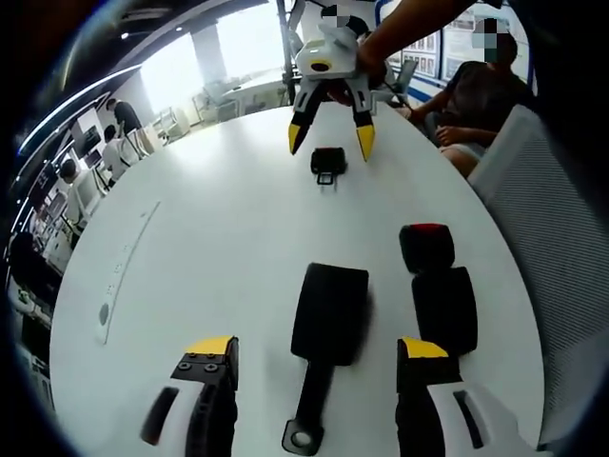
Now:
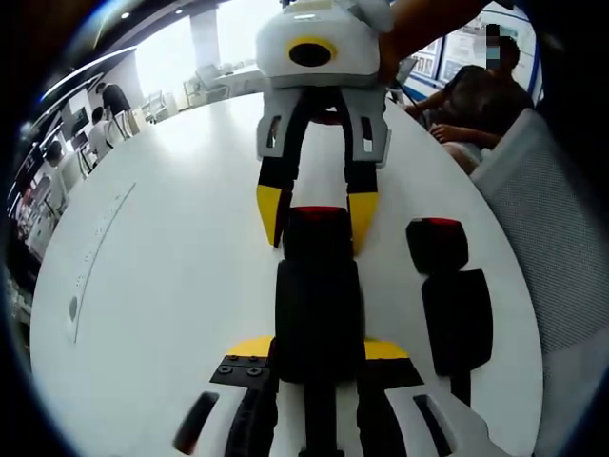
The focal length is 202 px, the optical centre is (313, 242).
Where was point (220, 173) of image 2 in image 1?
[238, 192]
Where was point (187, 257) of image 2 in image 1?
[214, 266]
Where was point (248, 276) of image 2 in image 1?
[266, 279]
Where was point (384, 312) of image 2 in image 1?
[379, 306]
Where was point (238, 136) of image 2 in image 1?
[251, 156]
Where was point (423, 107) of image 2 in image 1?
[428, 109]
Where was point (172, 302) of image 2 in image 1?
[202, 303]
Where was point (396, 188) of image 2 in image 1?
[393, 197]
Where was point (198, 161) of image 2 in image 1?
[217, 181]
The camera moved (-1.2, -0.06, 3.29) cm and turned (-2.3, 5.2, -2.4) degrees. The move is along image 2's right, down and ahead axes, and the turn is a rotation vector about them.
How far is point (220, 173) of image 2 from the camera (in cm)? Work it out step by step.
Same point in image 1: (238, 192)
Lens distortion: too large to triangulate
Estimated depth ≈ 23.1 cm
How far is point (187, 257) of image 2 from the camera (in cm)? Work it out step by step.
Same point in image 1: (214, 266)
Lens distortion: too large to triangulate
Estimated depth ≈ 16.0 cm
